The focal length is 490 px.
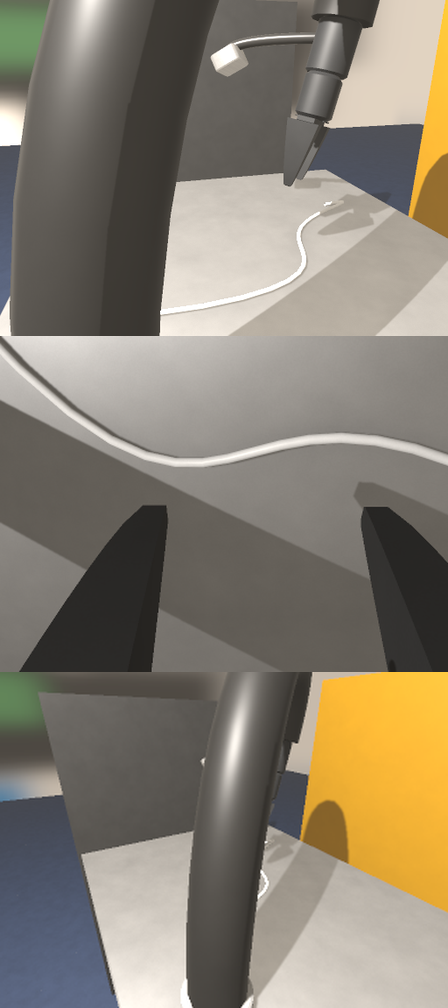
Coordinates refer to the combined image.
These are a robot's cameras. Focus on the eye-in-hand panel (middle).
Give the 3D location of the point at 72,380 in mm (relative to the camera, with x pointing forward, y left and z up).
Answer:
(258, 80, 66)

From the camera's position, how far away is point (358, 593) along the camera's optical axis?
0.290 meters

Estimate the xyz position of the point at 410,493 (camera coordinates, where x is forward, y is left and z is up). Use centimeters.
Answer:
(24.9, -9.4, 0.5)

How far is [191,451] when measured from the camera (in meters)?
0.265

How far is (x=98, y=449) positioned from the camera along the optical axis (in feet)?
0.910

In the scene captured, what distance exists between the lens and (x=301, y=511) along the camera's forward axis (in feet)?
0.883

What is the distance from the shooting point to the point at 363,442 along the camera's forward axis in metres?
0.235

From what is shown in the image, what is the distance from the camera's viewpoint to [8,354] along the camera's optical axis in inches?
9.96

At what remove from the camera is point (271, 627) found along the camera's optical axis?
12.58 inches

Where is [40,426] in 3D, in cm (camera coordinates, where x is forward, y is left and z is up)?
(27.8, 10.4, 4.4)

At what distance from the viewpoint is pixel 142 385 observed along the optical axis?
250 mm

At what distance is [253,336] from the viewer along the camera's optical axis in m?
0.225
